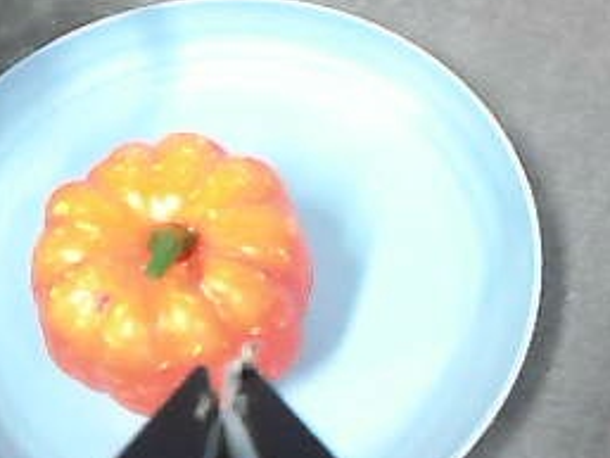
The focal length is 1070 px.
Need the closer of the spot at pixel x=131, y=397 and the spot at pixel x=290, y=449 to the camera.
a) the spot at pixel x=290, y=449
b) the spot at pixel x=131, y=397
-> a) the spot at pixel x=290, y=449
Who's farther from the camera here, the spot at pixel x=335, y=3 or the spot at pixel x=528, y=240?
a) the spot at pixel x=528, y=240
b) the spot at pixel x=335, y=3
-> b) the spot at pixel x=335, y=3
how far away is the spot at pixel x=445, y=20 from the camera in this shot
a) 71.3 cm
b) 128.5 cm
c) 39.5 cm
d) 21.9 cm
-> c) 39.5 cm
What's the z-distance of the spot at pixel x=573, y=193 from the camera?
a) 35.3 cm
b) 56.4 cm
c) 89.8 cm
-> a) 35.3 cm
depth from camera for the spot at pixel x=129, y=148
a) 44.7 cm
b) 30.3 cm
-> b) 30.3 cm
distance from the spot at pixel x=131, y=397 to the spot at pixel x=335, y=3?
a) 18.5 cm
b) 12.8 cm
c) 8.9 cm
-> a) 18.5 cm
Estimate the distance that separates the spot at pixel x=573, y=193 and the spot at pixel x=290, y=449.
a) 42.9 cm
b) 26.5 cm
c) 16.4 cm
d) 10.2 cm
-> b) 26.5 cm
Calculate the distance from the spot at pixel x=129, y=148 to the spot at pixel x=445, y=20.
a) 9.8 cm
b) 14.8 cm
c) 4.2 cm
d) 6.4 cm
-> b) 14.8 cm
